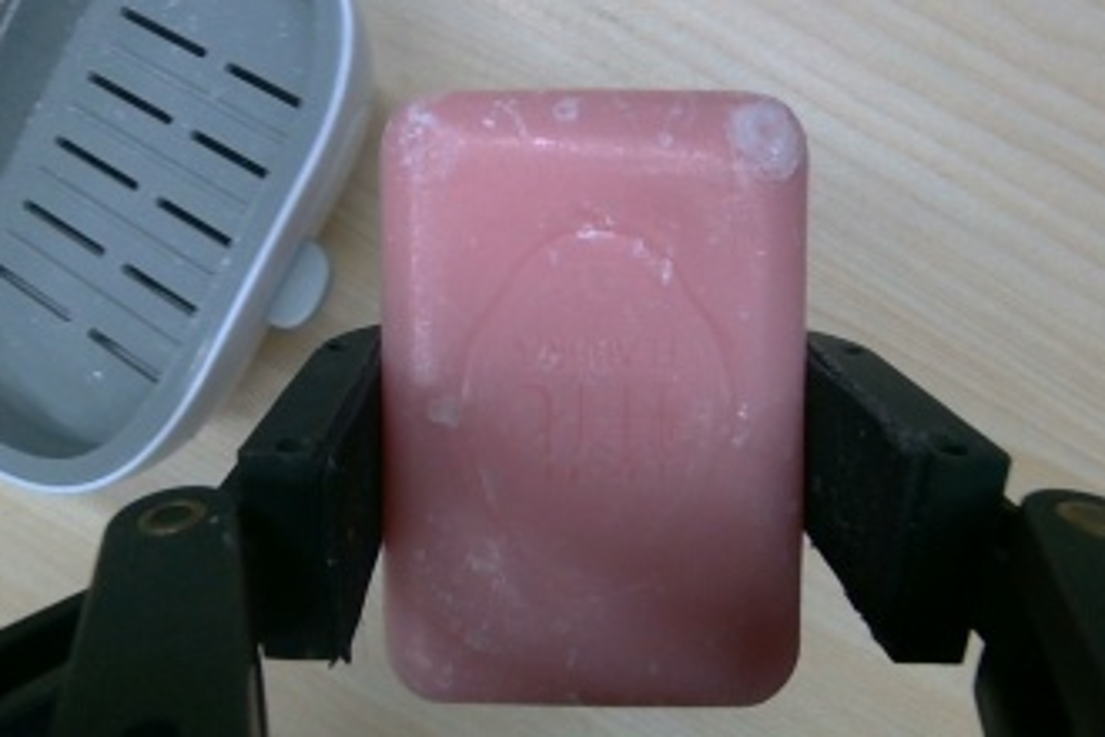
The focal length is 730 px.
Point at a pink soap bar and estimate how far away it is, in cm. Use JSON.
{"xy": [597, 209], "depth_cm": 8.2}
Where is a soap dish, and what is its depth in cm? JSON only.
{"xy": [105, 256], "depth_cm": 16.3}
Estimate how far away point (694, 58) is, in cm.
19.3
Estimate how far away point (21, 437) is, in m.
0.16
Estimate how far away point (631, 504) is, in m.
0.08
